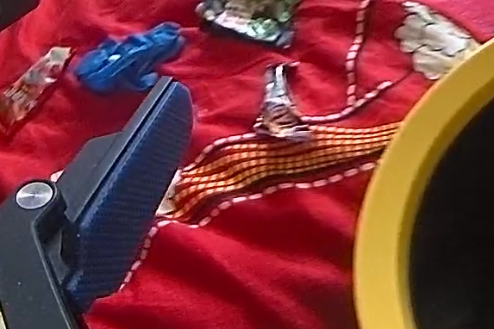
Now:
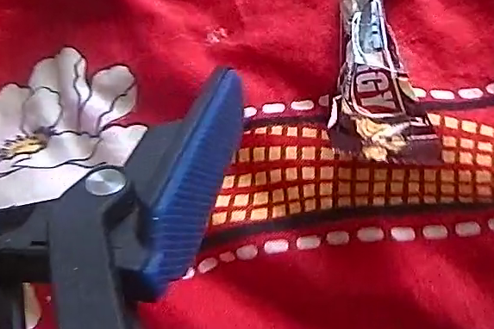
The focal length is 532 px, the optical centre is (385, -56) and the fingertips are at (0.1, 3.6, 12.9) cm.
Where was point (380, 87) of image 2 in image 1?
[282, 113]
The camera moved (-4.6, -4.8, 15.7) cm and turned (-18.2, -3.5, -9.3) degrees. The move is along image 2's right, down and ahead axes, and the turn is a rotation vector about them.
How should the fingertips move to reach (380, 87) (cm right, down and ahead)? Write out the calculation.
Same point in image 1: (282, 113)
Lens distortion: small
With the camera's turn undone = (282, 113) rotated by (18.2, 3.5, 9.3) degrees = (308, -77)
Parallax in y = -77 - 87 = -164 px
Pixels from centre = -77 - (-56) = -21 px
Depth = (focal length * move down - pixels from centre * move ahead) / parallax = (532 * (-4.8) - (-21) * 15.7) / (-164) = (-2553.6 - (-329.7)) / (-164) = -2223.9 / (-164) = 13.6 cm
Right of the camera = (x - centre x) * depth / focal length = (380 - 385) * 13.6 / 532 = -0.1 cm
Down from the camera = (y - centre y) * depth / focal length = (87 - (-56)) * 13.6 / 532 = 3.7 cm
From the fingertips = (right, down, depth) - fingertips = (-0.1, 3.7, 13.6) - (0.1, 3.6, 12.9) = (-0.2, 0.1, 0.7) cm
Between the fingers? maybe
